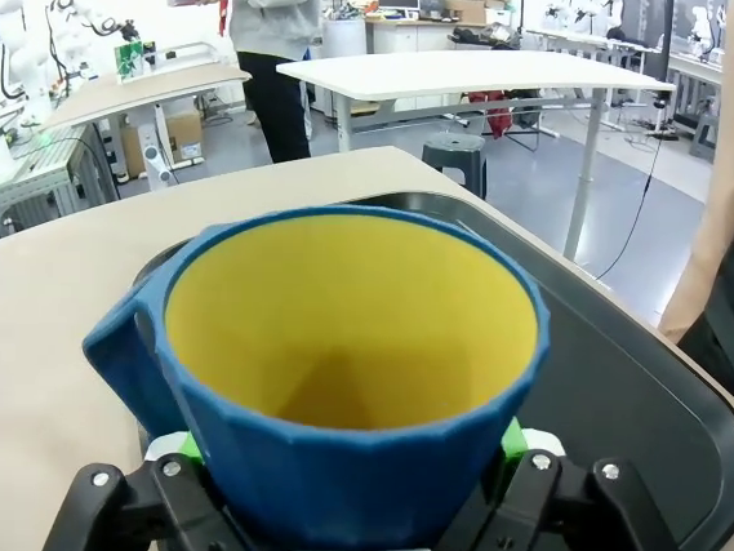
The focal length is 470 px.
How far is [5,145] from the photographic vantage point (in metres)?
1.071

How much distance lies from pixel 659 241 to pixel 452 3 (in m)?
2.499

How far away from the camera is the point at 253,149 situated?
3157 millimetres

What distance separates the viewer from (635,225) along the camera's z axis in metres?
2.113

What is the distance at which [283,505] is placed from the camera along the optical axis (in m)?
0.076

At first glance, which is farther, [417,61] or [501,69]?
[417,61]

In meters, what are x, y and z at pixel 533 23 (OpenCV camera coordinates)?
(1.518, -2.321, 3.652)

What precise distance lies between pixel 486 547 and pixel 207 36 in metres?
3.945

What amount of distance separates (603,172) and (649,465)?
2976 mm

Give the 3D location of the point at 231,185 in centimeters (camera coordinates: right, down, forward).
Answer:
(-13.9, -9.3, 45.9)

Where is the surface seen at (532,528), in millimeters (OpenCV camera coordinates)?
(31, 47, 74)

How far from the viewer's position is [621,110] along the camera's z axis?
402.3 cm

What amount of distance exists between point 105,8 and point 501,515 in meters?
3.751

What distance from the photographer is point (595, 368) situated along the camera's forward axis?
229mm

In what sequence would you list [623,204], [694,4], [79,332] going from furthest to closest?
[694,4] → [623,204] → [79,332]

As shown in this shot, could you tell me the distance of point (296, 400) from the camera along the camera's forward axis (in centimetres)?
14.5

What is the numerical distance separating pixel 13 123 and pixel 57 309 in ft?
6.584

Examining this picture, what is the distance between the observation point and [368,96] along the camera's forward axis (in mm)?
857

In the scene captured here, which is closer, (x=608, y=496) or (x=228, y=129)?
(x=608, y=496)

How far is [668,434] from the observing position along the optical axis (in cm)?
18.6

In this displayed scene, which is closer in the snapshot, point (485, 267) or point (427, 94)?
point (485, 267)

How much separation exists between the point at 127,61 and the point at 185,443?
5.759 feet

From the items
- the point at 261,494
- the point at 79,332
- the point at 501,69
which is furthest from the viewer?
the point at 501,69
